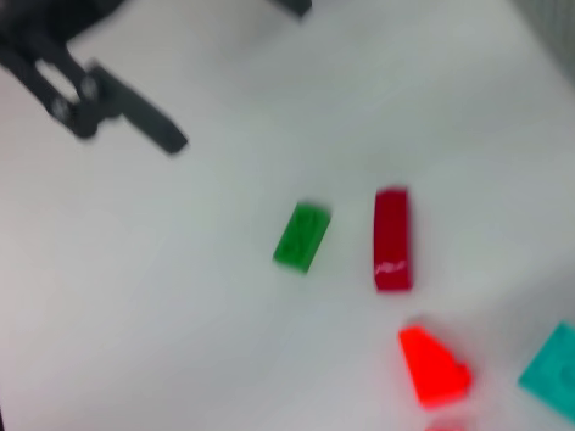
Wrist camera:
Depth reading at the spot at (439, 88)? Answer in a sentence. The distance from the camera to the spot at (439, 88) comes out to 14.4 inches.
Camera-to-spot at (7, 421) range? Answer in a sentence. From where the picture was taken, the spot at (7, 421) is about 14.2 inches away.
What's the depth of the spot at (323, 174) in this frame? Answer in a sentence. Seen from the camera, the spot at (323, 174) lies at a depth of 14.4 inches.
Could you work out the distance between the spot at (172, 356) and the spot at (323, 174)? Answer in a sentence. The spot at (172, 356) and the spot at (323, 174) sit about 4.4 inches from each other.
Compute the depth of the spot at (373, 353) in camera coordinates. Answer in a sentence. In this image, the depth of the spot at (373, 353) is roughly 12.5 inches.
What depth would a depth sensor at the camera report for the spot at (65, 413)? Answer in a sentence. Measured from the camera, the spot at (65, 413) is 13.9 inches away.
